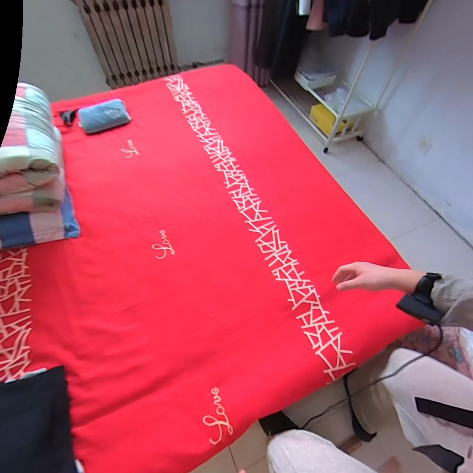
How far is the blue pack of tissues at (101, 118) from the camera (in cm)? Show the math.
Edge pixels: (79, 124), (127, 111)
Actual span ~ 27.7 cm
Span in the image = sqrt((127 - 79)**2 + (124 - 111)**2) = 50 px
Focal length ~ 240 px
Distance from the camera = focal length * actual span / span in the image = 240 * 27.7 / 50 = 133.0 cm
